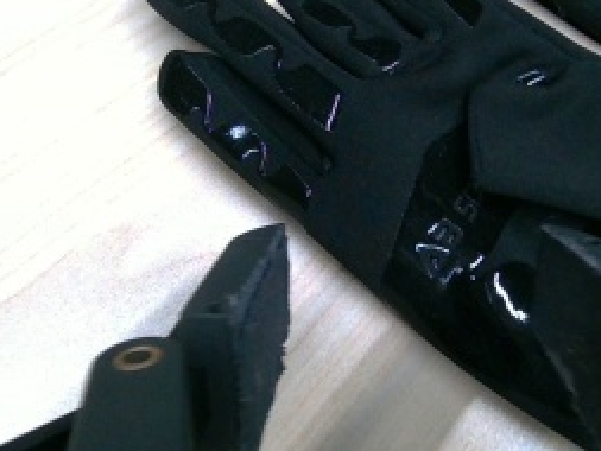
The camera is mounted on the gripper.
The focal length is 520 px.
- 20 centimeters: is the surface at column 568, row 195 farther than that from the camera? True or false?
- false
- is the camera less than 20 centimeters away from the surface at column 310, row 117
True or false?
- true
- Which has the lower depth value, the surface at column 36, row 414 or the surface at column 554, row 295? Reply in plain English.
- The surface at column 554, row 295 is closer to the camera.
